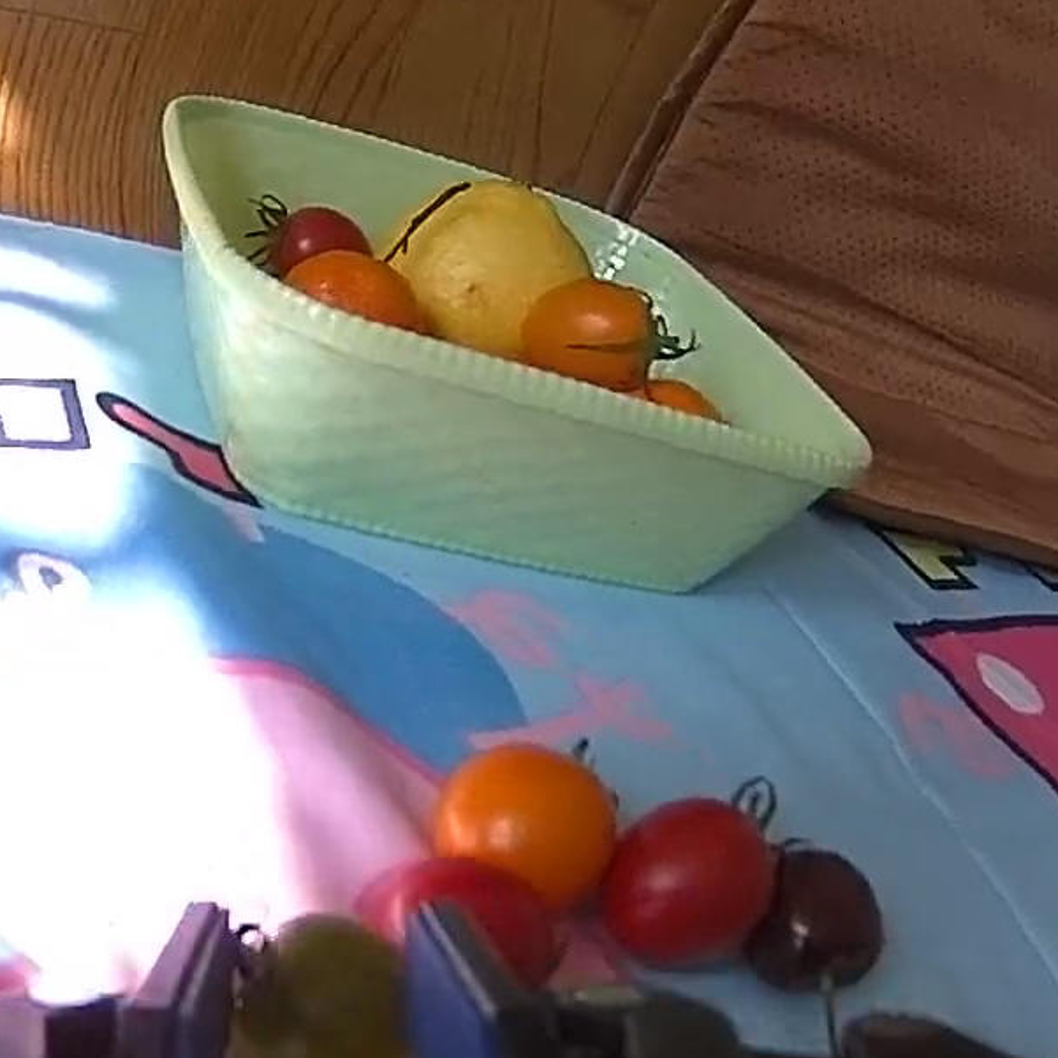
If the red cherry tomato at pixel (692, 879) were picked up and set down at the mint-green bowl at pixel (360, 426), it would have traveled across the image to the left.
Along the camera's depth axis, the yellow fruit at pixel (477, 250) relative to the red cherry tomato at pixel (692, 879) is farther.
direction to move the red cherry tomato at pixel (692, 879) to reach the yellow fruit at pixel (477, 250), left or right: left
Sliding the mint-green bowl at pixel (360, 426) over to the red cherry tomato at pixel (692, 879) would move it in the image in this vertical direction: down.
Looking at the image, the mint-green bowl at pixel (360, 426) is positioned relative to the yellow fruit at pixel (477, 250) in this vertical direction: down.
